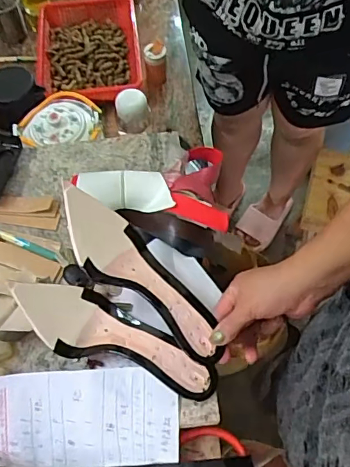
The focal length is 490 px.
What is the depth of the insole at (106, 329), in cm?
52.6
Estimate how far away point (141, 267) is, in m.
0.501
